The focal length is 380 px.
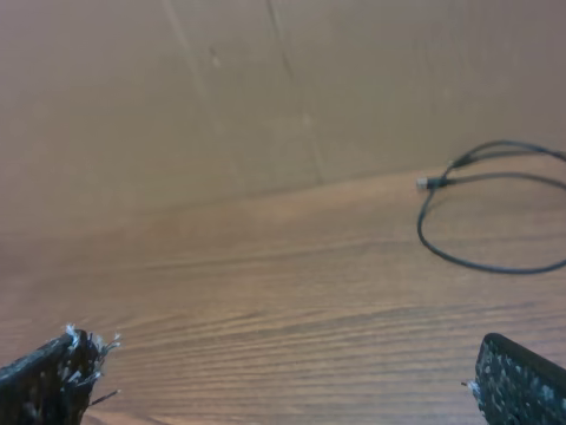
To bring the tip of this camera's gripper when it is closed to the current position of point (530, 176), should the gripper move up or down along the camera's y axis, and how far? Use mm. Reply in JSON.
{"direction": "up", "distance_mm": 79}

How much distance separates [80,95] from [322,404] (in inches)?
23.44

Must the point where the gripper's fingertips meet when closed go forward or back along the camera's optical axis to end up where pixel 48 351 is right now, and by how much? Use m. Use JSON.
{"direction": "back", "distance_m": 0.017}

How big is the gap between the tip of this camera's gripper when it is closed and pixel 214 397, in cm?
30.3

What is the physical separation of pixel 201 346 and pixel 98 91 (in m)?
0.446

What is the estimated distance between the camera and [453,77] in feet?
1.561

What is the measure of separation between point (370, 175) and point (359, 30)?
0.208 m

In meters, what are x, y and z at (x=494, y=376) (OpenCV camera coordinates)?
(0.049, 0.038, 0.087)

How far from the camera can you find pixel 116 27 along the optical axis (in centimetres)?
54.9

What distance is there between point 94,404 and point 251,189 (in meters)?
0.378

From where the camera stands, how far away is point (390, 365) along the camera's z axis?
0.324 meters

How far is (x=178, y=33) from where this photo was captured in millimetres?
532

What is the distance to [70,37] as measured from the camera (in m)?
0.575

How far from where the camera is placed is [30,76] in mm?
631

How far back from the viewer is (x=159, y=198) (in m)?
0.721

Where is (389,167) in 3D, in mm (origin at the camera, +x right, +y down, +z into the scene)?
(161, -68, 569)

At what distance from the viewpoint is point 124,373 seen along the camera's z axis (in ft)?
1.375

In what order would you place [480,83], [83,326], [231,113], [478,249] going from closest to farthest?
[478,249] → [480,83] → [83,326] → [231,113]

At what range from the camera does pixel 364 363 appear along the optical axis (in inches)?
13.18

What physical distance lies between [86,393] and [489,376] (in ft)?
0.313

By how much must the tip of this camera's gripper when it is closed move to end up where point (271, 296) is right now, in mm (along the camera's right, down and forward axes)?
(-15, 62, 345)

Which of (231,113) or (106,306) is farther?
(231,113)

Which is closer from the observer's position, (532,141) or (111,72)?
(532,141)

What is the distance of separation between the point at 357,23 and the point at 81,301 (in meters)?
0.540

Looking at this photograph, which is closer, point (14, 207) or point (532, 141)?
point (532, 141)

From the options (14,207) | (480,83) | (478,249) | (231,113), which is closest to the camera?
(478,249)

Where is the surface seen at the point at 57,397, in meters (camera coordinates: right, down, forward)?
(-0.046, 0.038, 0.079)
